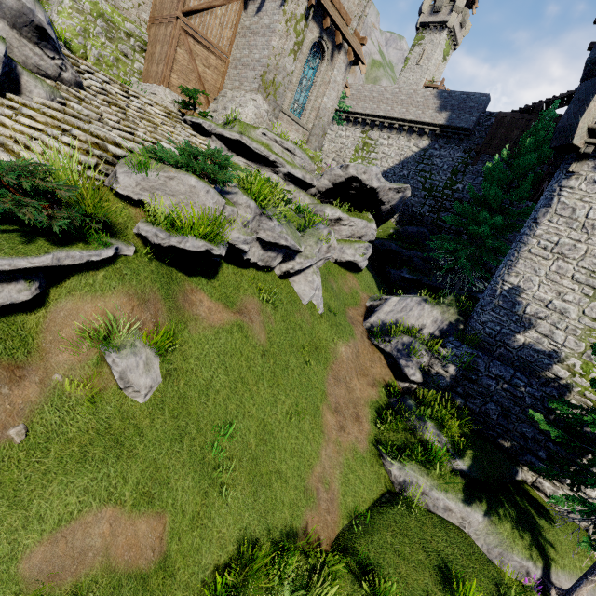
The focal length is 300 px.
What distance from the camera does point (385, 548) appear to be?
23.9 feet

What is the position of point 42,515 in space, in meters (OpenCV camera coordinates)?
(-3.42, 2.91, 3.99)

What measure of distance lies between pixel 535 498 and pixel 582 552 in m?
1.45

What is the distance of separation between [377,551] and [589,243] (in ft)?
37.5

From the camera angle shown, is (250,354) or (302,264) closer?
(250,354)

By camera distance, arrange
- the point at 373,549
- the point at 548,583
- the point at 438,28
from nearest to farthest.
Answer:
the point at 373,549
the point at 548,583
the point at 438,28

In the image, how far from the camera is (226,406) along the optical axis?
6855 millimetres

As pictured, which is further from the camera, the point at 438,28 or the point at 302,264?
the point at 438,28

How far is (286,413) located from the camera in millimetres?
8023

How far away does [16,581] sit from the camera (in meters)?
3.64

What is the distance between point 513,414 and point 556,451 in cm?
148

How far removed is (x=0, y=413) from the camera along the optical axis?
4.22 m

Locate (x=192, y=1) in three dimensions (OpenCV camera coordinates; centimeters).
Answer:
(-488, -1370, 1377)

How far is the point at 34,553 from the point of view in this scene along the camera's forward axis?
382cm

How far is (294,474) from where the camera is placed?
7.38 metres

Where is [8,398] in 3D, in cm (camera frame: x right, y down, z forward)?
(-420, 146, 433)

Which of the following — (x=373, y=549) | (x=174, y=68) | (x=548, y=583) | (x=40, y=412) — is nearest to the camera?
(x=40, y=412)

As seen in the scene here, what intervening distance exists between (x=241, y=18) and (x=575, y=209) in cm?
1777

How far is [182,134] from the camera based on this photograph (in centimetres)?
1296

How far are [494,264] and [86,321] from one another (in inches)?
746

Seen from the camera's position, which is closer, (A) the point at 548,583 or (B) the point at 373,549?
(B) the point at 373,549

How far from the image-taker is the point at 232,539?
19.2 feet

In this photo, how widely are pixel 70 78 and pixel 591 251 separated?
1784 cm
